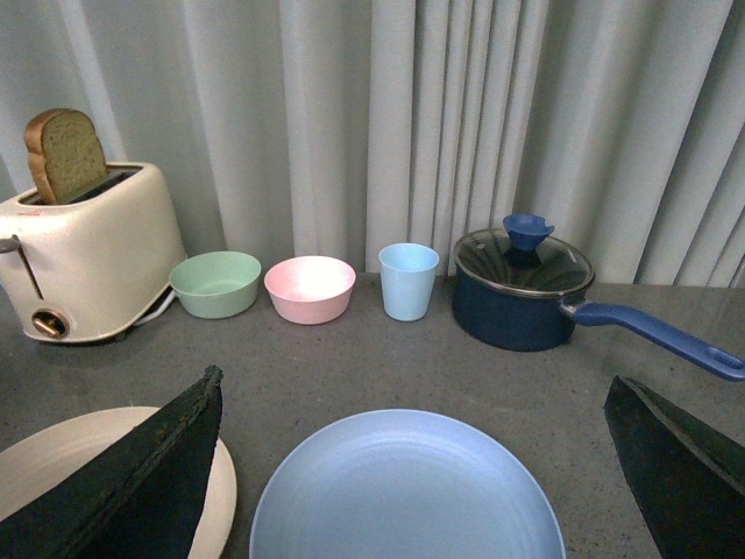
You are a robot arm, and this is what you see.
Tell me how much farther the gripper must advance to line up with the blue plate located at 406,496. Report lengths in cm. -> 16.5 centimeters.
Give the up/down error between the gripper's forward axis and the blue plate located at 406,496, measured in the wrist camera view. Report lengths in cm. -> Down by 27.0 centimeters.
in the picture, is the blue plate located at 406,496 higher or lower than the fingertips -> Lower.
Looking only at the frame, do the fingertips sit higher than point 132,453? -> Yes.
